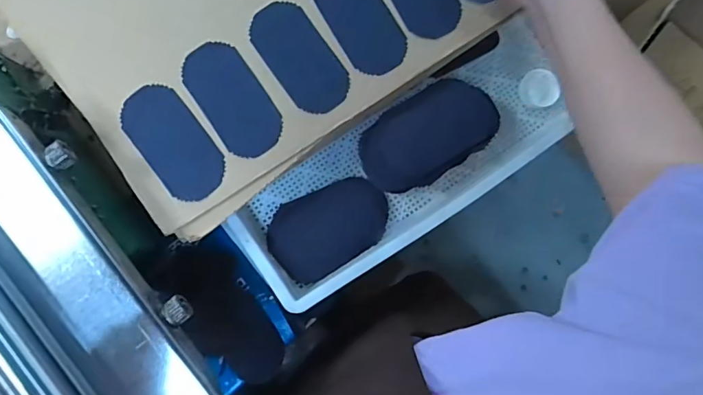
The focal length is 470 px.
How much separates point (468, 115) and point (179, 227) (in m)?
0.35

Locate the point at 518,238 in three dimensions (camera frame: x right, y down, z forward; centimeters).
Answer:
(39.7, 9.6, 113.2)

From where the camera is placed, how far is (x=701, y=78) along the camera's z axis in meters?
1.22

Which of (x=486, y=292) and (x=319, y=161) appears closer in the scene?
(x=319, y=161)

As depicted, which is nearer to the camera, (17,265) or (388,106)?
(17,265)

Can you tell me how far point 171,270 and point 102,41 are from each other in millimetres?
300

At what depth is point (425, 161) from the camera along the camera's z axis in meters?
0.56

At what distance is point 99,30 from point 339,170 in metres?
0.30

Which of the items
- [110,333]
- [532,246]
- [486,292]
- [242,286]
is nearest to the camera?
[110,333]

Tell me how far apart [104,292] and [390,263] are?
3.431 feet

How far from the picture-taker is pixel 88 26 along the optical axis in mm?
491

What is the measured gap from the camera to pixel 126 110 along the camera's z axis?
19.39 inches

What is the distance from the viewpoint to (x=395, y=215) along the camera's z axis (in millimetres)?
585

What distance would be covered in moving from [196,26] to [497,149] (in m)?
0.39

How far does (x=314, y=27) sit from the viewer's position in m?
0.51

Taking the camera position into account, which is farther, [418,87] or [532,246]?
[532,246]

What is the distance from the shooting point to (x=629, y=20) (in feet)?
4.03

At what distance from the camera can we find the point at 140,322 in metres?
0.40

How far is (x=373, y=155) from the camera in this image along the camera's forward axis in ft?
1.85

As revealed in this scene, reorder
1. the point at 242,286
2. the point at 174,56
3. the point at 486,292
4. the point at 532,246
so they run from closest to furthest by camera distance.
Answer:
the point at 174,56, the point at 242,286, the point at 532,246, the point at 486,292

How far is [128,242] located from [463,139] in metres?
0.40

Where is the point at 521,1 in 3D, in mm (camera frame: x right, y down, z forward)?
(177, -204, 491)

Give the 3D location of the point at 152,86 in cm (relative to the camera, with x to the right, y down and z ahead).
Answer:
(-21.2, -11.9, 49.5)
